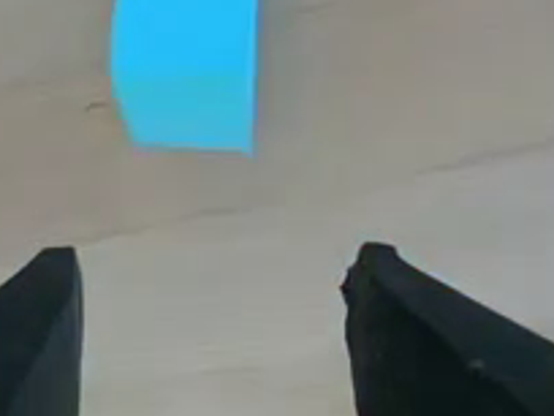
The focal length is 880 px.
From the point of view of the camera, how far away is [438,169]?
22.1 centimetres

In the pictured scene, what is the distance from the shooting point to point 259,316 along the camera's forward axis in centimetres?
24.3

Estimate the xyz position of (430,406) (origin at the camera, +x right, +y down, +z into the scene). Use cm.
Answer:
(1.3, 1.7, 8.2)

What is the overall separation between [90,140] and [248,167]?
0.040m

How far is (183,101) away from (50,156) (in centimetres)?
5.3

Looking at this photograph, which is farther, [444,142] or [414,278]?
[444,142]

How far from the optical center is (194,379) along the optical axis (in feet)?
0.834

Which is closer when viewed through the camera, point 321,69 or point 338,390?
point 321,69

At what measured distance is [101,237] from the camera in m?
0.234

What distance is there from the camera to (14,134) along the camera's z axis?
220mm

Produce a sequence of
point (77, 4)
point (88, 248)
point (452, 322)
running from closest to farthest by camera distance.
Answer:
point (452, 322) → point (77, 4) → point (88, 248)

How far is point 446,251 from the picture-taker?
23.2cm

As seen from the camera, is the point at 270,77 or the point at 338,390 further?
the point at 338,390

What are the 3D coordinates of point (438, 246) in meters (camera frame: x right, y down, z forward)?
(0.039, 0.009, 0.231)

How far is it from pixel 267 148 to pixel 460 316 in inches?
5.37

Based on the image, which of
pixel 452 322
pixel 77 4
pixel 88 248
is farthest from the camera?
pixel 88 248

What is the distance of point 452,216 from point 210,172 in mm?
60

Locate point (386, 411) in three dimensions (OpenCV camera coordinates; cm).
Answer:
(1.0, 2.0, 9.3)

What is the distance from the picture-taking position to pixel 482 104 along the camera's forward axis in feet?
0.699

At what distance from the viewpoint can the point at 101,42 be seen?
208mm

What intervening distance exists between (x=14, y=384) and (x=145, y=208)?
162mm

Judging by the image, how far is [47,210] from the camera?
23.1 cm

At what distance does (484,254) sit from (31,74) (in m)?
0.121
